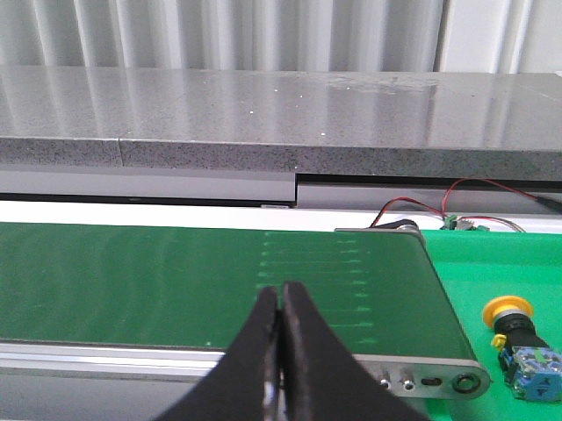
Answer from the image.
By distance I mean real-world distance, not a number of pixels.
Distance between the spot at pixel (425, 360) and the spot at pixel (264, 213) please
0.338 m

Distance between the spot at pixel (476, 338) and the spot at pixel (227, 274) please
0.218 m

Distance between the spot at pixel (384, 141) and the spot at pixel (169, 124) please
0.293 m

